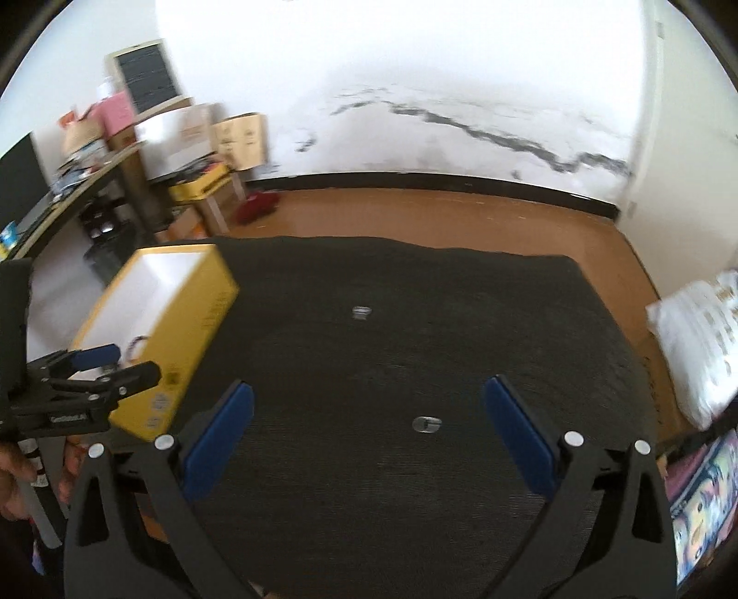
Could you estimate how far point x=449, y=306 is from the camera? Roughly 16.0 inches.
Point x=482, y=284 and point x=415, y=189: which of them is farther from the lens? Point x=415, y=189.
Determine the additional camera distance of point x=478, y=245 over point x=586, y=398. Roughly 36.0 inches.
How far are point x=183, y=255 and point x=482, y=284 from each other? Roughly 20.1 inches.
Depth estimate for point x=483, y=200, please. Roughly 56.2 inches.
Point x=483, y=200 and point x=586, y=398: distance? Roughly 54.6 inches.
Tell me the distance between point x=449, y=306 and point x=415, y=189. Roughly 52.3 inches.
